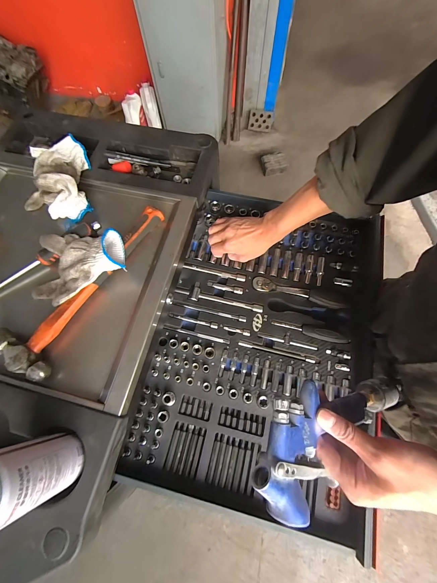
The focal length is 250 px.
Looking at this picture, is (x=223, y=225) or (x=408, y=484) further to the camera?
(x=223, y=225)

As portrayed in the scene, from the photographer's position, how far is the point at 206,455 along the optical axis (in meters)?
0.410

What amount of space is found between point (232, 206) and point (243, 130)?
156.8 centimetres

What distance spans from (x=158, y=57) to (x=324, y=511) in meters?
2.028

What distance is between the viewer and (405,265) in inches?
56.08

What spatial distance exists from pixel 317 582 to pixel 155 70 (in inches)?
107.71

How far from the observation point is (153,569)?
44.00 inches

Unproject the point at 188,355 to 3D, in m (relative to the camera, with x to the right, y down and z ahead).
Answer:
(-0.057, 0.120, 0.462)

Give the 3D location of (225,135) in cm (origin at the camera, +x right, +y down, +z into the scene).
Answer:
(5.3, -115.5, 183.4)

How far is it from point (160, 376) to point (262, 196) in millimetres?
1585

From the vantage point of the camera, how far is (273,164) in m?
1.652

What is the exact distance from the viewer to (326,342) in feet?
1.531

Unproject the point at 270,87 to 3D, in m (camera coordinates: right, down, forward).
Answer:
(0.346, -1.363, 1.652)

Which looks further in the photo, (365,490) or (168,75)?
(168,75)

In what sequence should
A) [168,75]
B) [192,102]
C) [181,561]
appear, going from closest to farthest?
[181,561], [168,75], [192,102]

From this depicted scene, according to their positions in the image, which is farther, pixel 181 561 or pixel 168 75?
pixel 168 75

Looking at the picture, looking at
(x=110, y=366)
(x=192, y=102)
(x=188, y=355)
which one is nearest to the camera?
(x=110, y=366)

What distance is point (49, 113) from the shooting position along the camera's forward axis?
1.805 feet

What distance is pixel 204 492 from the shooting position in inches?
15.02

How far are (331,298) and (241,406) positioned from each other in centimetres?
27.0

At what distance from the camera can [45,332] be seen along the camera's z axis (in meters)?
0.364

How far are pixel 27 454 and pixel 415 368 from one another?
1.294ft

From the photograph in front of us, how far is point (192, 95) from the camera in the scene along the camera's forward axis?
5.335 ft
